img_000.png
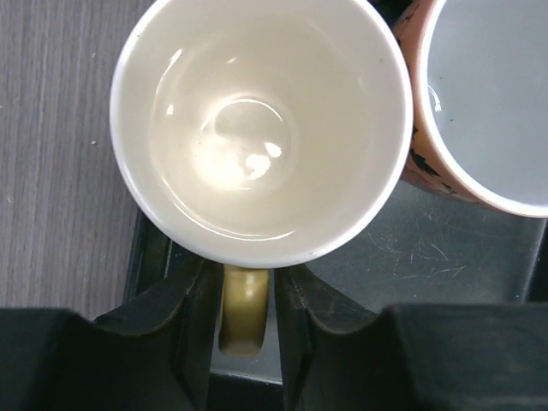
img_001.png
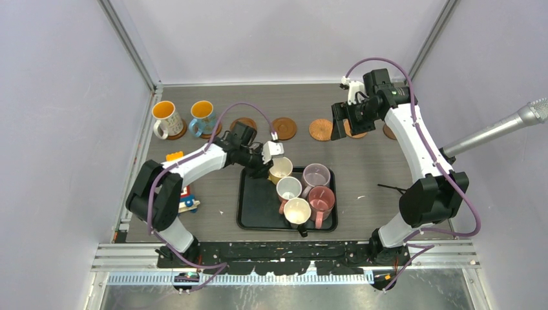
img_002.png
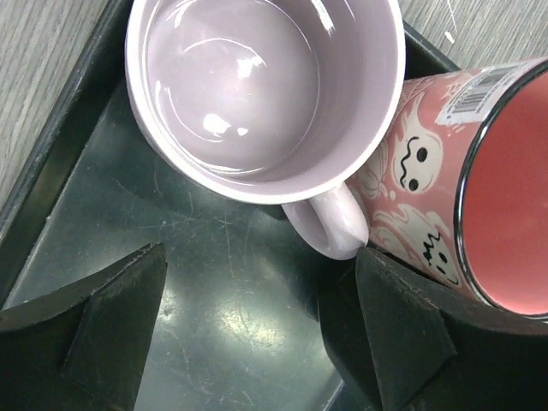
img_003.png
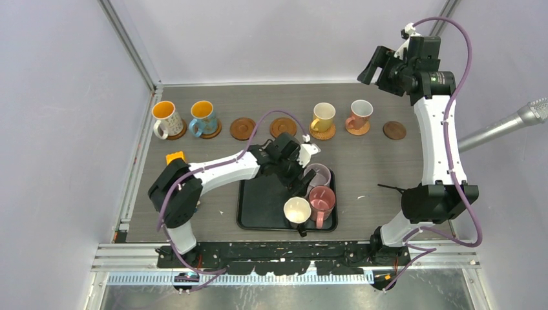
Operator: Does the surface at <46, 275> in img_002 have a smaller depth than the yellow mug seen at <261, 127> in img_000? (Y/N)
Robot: N
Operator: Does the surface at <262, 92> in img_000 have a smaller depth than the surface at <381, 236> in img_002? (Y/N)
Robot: Y
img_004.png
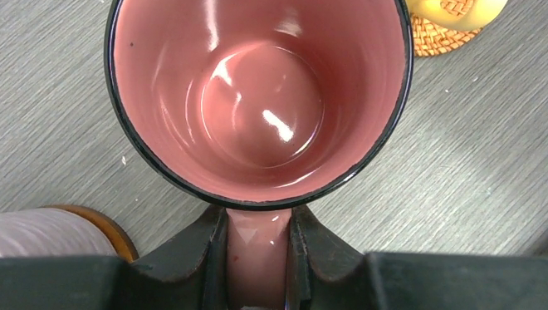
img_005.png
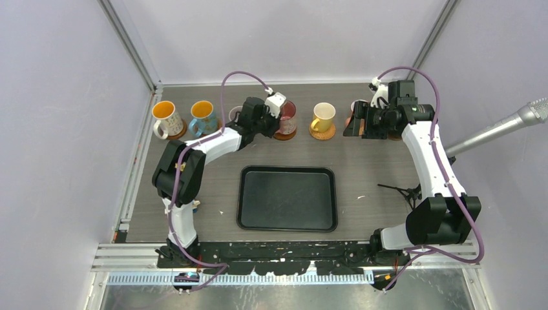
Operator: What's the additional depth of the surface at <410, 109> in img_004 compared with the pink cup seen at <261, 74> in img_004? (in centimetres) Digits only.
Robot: 9.7
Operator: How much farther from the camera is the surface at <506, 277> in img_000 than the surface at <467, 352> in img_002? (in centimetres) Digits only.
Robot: 15.7
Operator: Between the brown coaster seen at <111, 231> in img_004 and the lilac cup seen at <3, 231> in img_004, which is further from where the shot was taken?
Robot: brown coaster
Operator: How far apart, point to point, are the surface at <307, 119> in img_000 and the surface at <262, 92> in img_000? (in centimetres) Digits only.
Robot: 1.6
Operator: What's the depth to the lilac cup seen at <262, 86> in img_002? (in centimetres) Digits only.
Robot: 17.2
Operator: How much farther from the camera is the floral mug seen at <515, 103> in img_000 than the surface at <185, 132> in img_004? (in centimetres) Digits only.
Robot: 2.6
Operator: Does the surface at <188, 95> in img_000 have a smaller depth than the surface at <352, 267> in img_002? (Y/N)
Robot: Y
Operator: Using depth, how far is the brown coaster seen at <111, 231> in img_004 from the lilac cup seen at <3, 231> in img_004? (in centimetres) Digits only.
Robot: 7.2
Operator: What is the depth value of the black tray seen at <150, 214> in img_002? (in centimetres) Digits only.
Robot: 19.7
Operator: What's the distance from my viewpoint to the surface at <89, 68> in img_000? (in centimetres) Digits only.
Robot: 18.5
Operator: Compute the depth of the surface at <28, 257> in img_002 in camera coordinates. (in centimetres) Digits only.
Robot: 18.2
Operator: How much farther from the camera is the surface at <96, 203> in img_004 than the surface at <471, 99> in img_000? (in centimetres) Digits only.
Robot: 5.1
